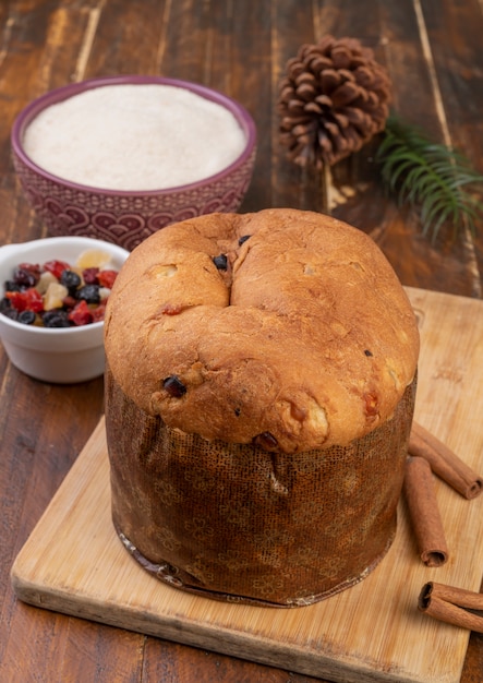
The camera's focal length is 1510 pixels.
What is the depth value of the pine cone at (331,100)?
114.6 centimeters
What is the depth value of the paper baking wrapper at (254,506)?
78.5 centimeters
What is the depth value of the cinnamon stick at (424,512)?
86.2 centimeters
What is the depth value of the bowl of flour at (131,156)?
107.0 centimeters
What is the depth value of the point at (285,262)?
80.2 centimeters
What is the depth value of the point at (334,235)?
82.4 centimeters
